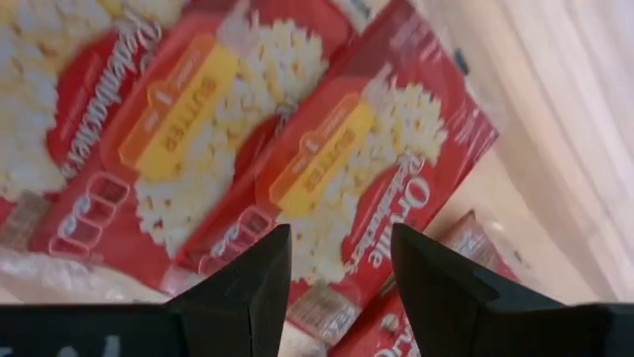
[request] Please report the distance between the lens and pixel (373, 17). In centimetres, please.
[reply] 16.5cm
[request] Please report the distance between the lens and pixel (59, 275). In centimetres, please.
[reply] 15.9cm
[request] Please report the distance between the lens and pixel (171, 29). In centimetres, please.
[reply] 13.2cm
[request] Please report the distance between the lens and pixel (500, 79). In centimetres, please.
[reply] 19.9cm
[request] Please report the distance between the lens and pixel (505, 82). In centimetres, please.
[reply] 20.0cm
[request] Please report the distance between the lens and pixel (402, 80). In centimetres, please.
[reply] 15.7cm
